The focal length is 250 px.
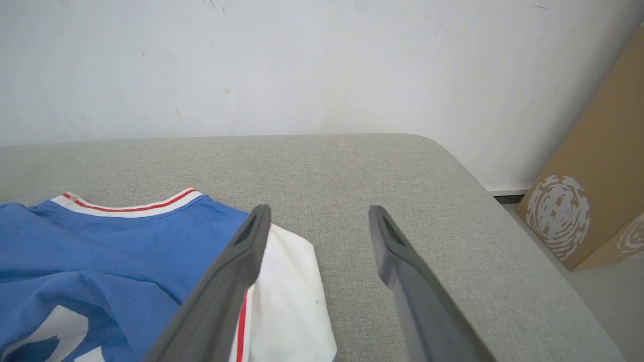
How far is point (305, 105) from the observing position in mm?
601

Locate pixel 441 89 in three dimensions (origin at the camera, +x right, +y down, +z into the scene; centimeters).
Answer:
(29.3, -22.0, 59.4)

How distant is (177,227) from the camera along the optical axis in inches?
10.60

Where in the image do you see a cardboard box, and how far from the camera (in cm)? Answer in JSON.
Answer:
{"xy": [593, 201], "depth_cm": 56.2}

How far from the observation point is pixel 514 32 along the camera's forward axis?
51.6cm

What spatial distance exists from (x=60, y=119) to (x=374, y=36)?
0.765 metres

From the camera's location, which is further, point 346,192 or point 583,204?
point 583,204

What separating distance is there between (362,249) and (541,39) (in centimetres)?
64.5

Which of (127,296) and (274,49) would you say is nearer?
(127,296)

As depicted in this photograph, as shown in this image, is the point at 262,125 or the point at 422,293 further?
the point at 262,125

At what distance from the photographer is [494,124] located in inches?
26.21

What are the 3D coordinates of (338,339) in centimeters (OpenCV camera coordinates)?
(1.5, 13.2, 20.4)

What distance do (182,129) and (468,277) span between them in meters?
0.660

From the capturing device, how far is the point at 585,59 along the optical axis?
0.552 m

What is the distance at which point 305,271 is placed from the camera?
231 millimetres

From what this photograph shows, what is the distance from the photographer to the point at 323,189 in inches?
13.41

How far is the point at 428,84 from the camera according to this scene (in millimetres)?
586

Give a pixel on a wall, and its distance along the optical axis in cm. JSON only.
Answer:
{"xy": [302, 66], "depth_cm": 54.3}

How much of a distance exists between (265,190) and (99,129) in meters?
0.565
